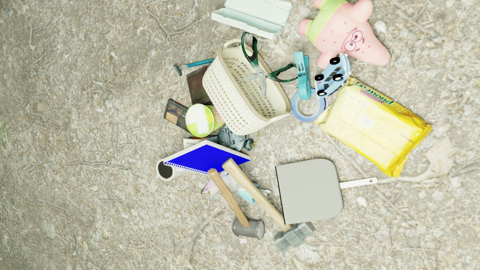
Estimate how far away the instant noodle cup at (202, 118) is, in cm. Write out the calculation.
Endpoints: (186, 128), (216, 109)
Real size ~ 10.6 cm
Apparent size = sqrt((216 - 186)**2 + (128 - 109)**2) = 36 px
Focal length ~ 340 px
Depth = focal length * real size / apparent size = 340 * 10.6 / 36 = 100.1 cm
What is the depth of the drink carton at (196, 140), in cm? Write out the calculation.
Endpoints: (183, 143), (217, 137)
Real size ~ 10.9 cm
Apparent size = sqrt((217 - 183)**2 + (143 - 137)**2) = 35 px
Depth = focal length * real size / apparent size = 340 * 10.9 / 35 = 105.9 cm
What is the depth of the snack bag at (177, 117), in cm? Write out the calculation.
Endpoints: (163, 117), (189, 131)
Real size ~ 9.7 cm
Apparent size = sqrt((189 - 163)**2 + (131 - 117)**2) = 30 px
Depth = focal length * real size / apparent size = 340 * 9.7 / 30 = 109.9 cm
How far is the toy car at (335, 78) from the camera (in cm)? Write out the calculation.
Endpoints: (349, 59), (316, 94)
Real size ~ 11.5 cm
Apparent size = sqrt((349 - 316)**2 + (94 - 59)**2) = 48 px
Depth = focal length * real size / apparent size = 340 * 11.5 / 48 = 81.5 cm
